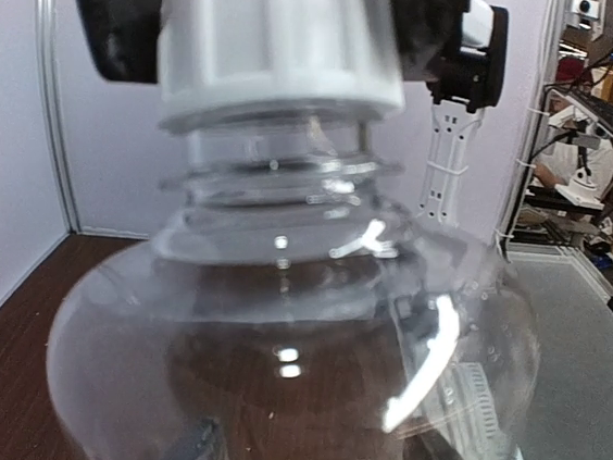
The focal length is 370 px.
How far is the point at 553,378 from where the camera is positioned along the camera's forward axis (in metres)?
0.436

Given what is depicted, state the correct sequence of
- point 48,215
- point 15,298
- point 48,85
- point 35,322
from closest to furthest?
point 35,322, point 15,298, point 48,85, point 48,215

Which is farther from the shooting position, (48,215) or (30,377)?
(48,215)

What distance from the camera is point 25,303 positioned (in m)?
0.513

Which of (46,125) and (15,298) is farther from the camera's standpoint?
(46,125)

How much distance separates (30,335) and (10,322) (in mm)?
68

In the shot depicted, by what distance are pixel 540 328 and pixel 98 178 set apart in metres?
0.948

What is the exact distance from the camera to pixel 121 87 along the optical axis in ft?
2.079

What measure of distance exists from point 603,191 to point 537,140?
723 mm

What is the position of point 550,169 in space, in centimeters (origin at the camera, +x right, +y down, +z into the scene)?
(85.9, -22.1, 108.3)

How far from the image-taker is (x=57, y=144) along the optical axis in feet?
2.210

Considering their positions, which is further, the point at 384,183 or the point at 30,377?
the point at 384,183

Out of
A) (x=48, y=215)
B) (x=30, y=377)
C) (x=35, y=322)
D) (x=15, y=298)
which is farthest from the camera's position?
(x=48, y=215)

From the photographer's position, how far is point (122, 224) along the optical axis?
2.574ft

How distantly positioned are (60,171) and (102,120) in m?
0.169

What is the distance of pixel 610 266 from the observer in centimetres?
206.5

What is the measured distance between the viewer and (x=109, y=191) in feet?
2.450

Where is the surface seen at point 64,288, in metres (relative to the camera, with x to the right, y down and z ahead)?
(-0.444, 0.104, 0.566)

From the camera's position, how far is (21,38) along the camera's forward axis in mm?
507

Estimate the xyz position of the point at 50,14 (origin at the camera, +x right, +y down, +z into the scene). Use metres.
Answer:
(-0.533, -0.454, 0.545)

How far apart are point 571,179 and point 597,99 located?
63.6 centimetres

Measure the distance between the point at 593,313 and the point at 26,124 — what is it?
121.6 cm

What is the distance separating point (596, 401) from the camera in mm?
387
